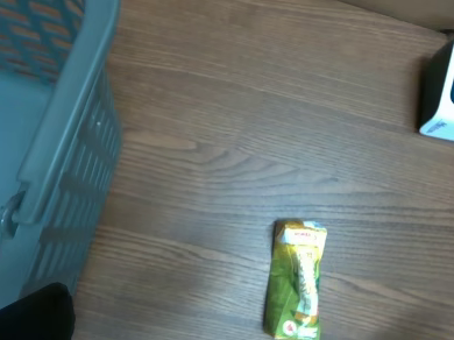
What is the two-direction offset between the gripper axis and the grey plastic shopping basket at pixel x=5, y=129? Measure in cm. Move 29.3 centimetres to the left and 7.3 centimetres down.
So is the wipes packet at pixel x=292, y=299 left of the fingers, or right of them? That's right.
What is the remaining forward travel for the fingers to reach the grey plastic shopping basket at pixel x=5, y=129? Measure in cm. Around 32.9 centimetres to go.
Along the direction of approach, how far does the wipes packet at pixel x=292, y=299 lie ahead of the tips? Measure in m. 0.244 metres ahead.
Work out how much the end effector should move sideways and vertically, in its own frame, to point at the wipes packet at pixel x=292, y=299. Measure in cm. To center the wipes packet at pixel x=292, y=299 on the tool axis, the gripper moves 3.2 centimetres to the right and 24.2 centimetres down.
